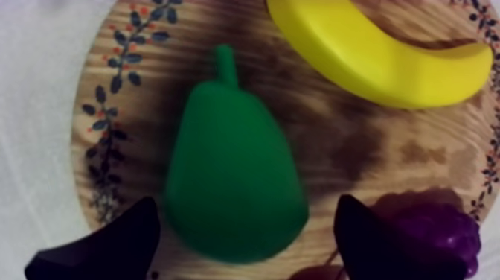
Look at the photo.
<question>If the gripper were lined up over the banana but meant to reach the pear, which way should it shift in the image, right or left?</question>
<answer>Left</answer>
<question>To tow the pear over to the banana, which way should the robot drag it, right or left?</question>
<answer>Right</answer>
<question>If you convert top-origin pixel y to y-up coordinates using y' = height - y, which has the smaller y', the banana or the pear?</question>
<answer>The pear</answer>
